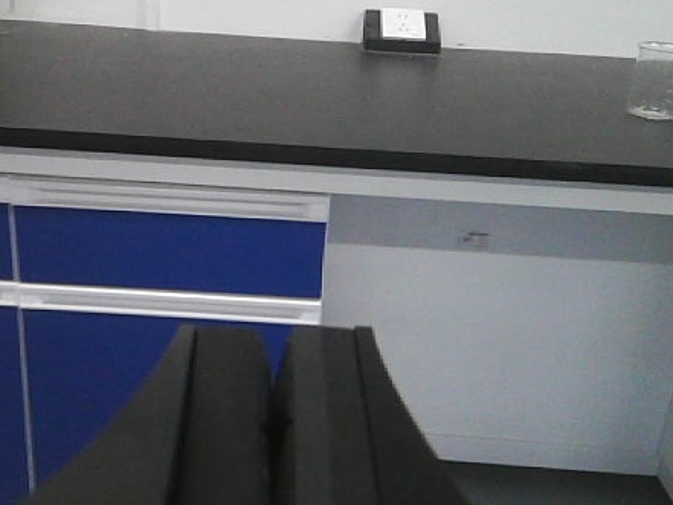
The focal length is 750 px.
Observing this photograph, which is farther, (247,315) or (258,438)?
(247,315)

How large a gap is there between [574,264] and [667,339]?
22.9 centimetres

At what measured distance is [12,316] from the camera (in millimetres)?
934

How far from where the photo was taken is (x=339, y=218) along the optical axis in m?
1.29

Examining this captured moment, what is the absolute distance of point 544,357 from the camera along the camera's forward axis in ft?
4.66

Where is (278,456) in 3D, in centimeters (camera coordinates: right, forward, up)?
(-0.7, 8.8, -2.3)

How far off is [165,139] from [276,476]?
2.541ft

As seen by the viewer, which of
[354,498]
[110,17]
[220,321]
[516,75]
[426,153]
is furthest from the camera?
[110,17]

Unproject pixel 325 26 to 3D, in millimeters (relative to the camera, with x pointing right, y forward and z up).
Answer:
(-20, 1460, 444)

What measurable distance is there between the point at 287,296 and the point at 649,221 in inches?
27.68

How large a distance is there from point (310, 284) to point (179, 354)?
833 mm

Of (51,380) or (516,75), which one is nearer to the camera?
(51,380)

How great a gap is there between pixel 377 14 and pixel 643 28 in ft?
1.70

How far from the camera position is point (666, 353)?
1.43 metres

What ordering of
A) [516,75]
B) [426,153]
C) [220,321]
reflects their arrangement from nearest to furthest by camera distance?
[426,153] → [220,321] → [516,75]

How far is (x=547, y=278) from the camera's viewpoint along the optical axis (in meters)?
1.36

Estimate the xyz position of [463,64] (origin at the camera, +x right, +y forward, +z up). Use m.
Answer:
(0.221, 1.324, 0.329)

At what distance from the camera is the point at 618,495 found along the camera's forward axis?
58.43 inches

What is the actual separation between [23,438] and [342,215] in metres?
0.60

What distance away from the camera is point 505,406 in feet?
4.79

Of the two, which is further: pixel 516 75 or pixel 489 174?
pixel 516 75

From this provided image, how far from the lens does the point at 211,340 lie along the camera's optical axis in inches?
4.41

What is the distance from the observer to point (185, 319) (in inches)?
36.65
